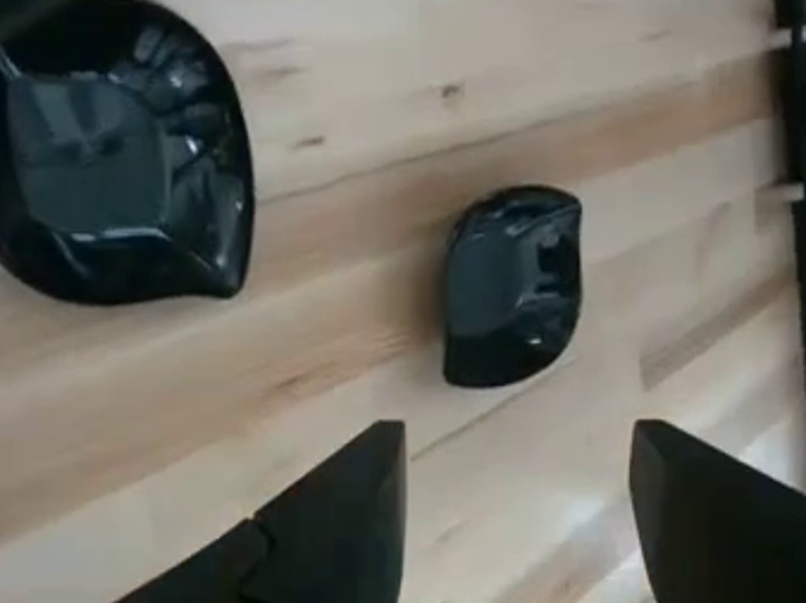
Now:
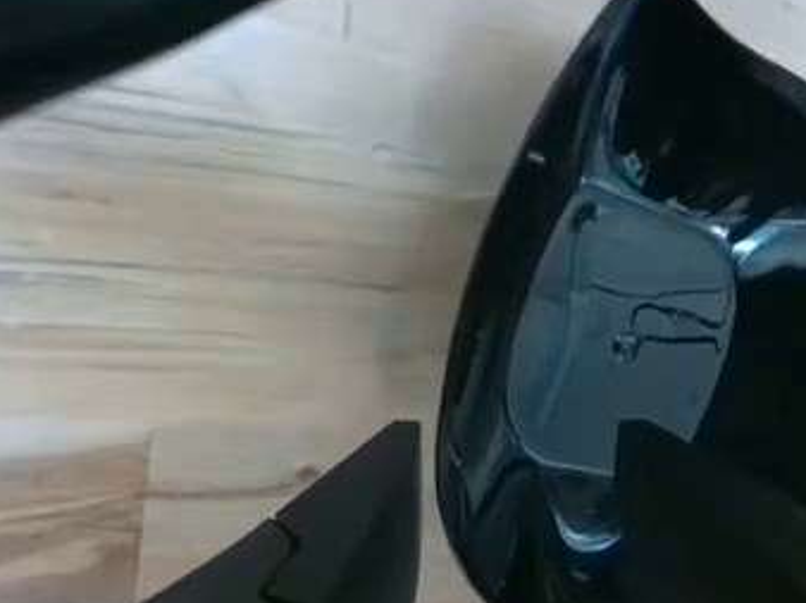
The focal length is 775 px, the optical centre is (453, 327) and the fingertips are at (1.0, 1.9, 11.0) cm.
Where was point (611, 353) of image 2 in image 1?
[78, 160]
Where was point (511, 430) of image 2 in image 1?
[23, 206]
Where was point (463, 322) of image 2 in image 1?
out of view
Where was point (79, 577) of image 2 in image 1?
out of view
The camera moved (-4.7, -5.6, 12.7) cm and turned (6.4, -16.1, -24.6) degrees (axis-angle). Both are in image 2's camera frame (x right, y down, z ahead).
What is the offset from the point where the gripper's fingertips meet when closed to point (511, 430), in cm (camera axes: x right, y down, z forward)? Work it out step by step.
Match in image 1: (23, 206)
Lens distortion: small
Corrected for the turn = (23, 206) rotated by (-6.4, 16.1, 24.6) degrees = (334, 193)
Disparity in y = 193 - 430 = -237 px
Pixels from centre = 193 - 327 = -134 px
Depth = (focal length * move down - pixels from centre * move ahead) / disparity = (775 * (-5.6) - (-134) * 12.7) / (-237) = (-4340 - (-1701.8)) / (-237) = -2638.2 / (-237) = 11.1 cm
Right of the camera = (x - centre x) * depth / focal length = (511 - 453) * 11.1 / 775 = 0.8 cm
Down from the camera = (y - centre y) * depth / focal length = (430 - 327) * 11.1 / 775 = 1.5 cm
From the fingertips = (right, down, depth) - fingertips = (0.8, 1.5, 11.1) - (1.0, 1.9, 11.0) = (-0.2, -0.4, 0.1) cm
Between the fingers? yes
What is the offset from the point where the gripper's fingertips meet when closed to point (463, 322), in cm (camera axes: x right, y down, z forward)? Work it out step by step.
Match in image 1: out of view, so can't triangulate
Estimated depth ~ 10.6 cm
Right of the camera = (x - centre x) * depth / focal length = (463 - 453) * 10.6 / 775 = 0.1 cm
Down from the camera = (y - centre y) * depth / focal length = (322 - 327) * 10.6 / 775 = -0.1 cm
From the fingertips = (right, down, depth) - fingertips = (0.1, -0.1, 10.6) - (1.0, 1.9, 11.0) = (-0.9, -2.0, -0.4) cm
Between the fingers? no
